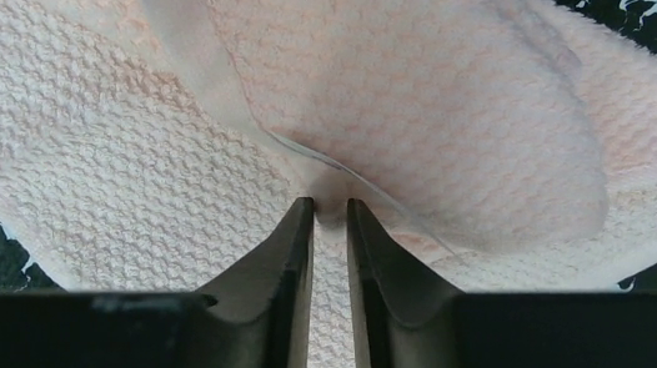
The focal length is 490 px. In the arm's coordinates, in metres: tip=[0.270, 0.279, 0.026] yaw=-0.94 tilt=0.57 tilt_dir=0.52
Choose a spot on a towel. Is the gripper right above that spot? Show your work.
Towel: at (284, 35)
Going straight down, the gripper lands at: (328, 206)
Gap right in the image ≈ -0.011 m
Gap up in the image ≈ 0.053 m
Image right, in the arm's axes = (cos(yaw), sin(yaw)) = (cos(-0.94), sin(-0.94)) = (0.590, -0.808)
Image up, in the arm's axes = (-sin(yaw), cos(yaw)) = (0.808, 0.590)
Move = gap right * image right + gap up * image up = -0.011 * (0.590, -0.808) + 0.053 * (0.808, 0.590) = (0.036, 0.040) m
Goal = tip + move = (0.270, 0.279) + (0.036, 0.040) = (0.306, 0.319) m
Distance to move = sqrt(0.036^2 + 0.040^2) = 0.054 m
Lined up (within 0.02 m)? 0.054 >= 0.02, so no
